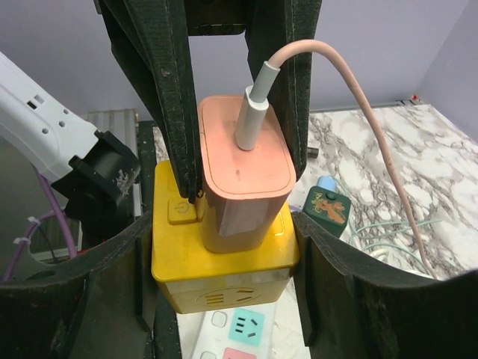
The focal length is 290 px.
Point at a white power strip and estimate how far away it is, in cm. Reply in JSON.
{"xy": [234, 333], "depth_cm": 31.5}
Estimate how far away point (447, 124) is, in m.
0.709
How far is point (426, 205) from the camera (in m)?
0.520
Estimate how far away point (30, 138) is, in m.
0.286
